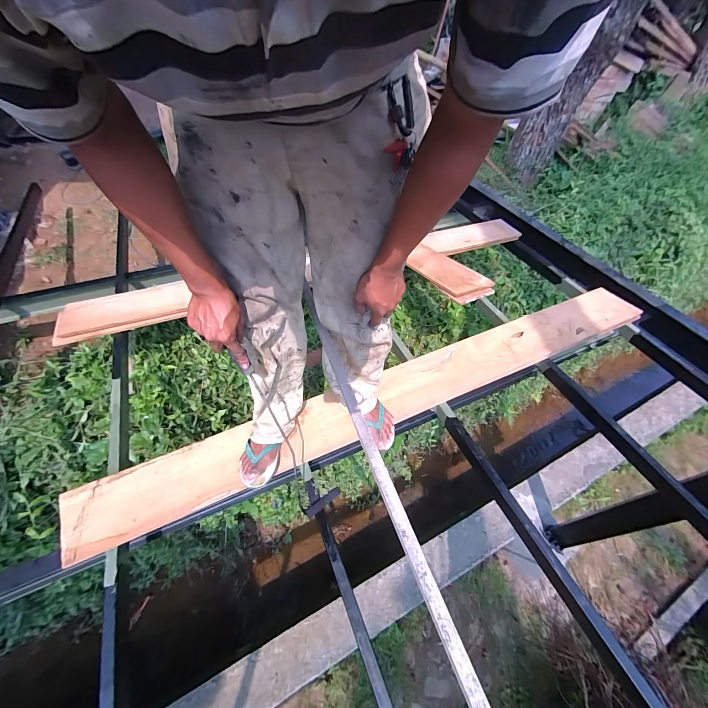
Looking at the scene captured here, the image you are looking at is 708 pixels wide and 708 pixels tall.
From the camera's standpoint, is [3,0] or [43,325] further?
[43,325]

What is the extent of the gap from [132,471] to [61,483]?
0.863 m

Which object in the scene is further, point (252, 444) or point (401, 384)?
point (401, 384)

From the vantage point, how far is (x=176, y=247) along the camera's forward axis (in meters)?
0.448

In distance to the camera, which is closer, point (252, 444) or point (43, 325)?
point (252, 444)

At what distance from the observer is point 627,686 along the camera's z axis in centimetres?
67.5

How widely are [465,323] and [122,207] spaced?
185.3 cm

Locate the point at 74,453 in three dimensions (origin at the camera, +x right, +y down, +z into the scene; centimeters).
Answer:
(-123.9, 44.0, 135.1)

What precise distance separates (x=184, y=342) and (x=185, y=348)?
0.031 m

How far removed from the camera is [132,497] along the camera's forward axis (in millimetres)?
795

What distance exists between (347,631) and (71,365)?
2365mm

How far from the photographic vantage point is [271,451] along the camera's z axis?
2.787 feet

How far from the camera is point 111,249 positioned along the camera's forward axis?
1.970 m

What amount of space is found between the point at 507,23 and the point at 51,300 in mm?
2020

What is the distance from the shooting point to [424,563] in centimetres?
48.8

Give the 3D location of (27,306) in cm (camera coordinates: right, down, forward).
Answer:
(-155.1, -22.6, 144.6)

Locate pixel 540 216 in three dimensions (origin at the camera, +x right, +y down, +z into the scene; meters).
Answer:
(1.440, -1.066, 2.353)

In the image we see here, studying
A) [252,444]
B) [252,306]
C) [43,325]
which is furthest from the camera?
[43,325]

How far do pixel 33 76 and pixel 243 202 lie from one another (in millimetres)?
268

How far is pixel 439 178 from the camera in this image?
382mm

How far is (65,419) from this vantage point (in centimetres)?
134.8

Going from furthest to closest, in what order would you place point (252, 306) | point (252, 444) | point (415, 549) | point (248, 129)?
point (252, 444)
point (252, 306)
point (415, 549)
point (248, 129)

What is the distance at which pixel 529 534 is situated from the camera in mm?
821
